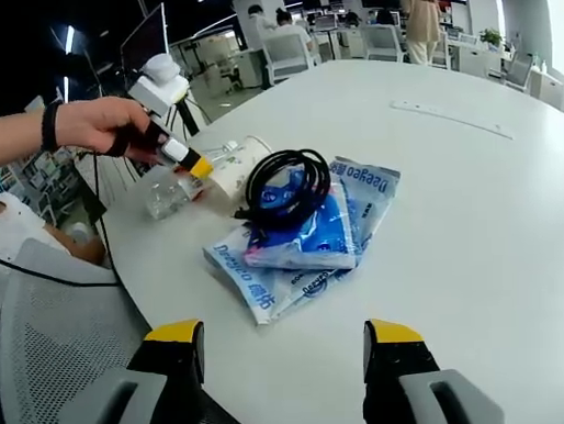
Q: Compute the depth of pixel (133,222) in camera coordinates. In inches, please. Leave out the unit.
A: 14.0
Q: Distance from camera to pixel (244,115): does it exceed 40 inches?
A: No
Q: Which is closer to where the photo was taken from, pixel (269,267) or pixel (215,48)?
A: pixel (269,267)
Q: If I drew a straight line from pixel (438,78) to pixel (215,48), how long would it be? In inches, please. Leave out the unit.
A: 190.4
Q: Guess how far pixel (90,313) is from the lens. In inches, please. Leave out the unit.
A: 7.0
Q: Measure the straight-line distance from pixel (133,222) to pixel (90,313). In inches, please. Leave out the unit.
A: 8.2
Q: pixel (438,78) further than 11 inches from cam
A: Yes
Q: Now find how far pixel (292,412) is from pixel (269,267). In inches, please. Leave out the unit.
A: 5.3
